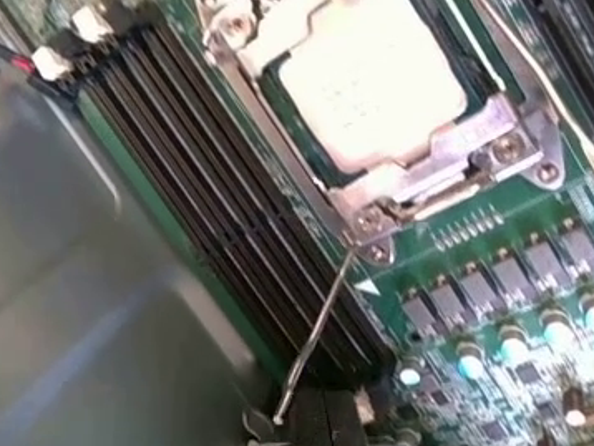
Question: how far away is the spot at (42, 322) from the camera in this shot
(Unit: millimetres) Digits only.
Answer: 175

Question: how far away is the spot at (173, 310) from the camera in this shot
(Unit: millimetres) Digits only.
Answer: 225

Question: how far away is the spot at (480, 48) from the camera in this shot
(Unit: millimetres) Digits only.
Answer: 172

Question: how far away is the spot at (423, 55) from the camera in this shot
(Unit: millimetres) Digits only.
Answer: 177

Question: how far away is the spot at (204, 100) from the camera in this shot
(Unit: millimetres) Digits only.
Answer: 202

